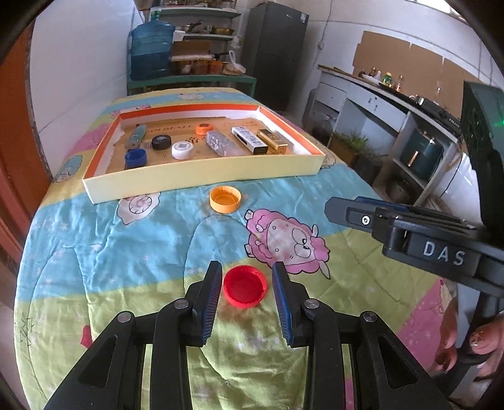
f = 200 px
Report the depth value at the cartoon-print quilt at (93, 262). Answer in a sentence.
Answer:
The cartoon-print quilt sits about 12.2 cm away.
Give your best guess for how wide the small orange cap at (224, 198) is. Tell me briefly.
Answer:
3.1 cm wide.
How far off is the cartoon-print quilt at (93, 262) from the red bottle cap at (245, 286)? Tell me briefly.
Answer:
roughly 12.9 cm
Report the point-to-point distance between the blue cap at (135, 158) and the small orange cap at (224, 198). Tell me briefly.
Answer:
Best guess: 13.2 cm.
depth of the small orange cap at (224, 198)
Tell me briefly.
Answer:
19.3 cm or so.
